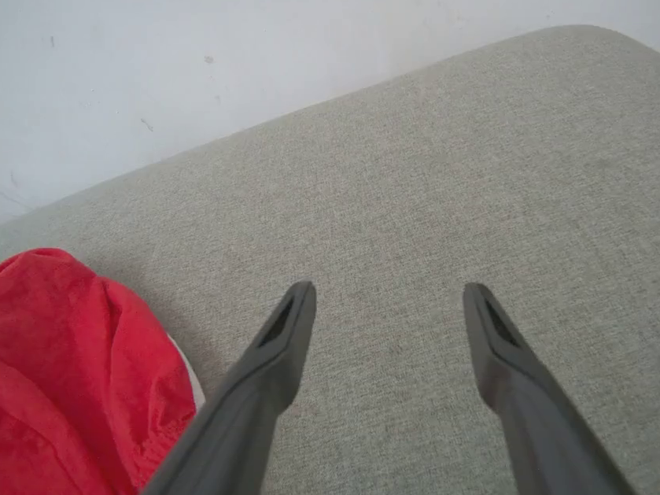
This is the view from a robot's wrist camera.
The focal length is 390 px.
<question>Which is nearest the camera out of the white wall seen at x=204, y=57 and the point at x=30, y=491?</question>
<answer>point at x=30, y=491</answer>
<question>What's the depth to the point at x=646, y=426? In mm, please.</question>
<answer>142</answer>
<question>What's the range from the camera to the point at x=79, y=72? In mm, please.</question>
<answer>512</answer>
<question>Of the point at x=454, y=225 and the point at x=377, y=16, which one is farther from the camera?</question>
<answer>point at x=377, y=16</answer>
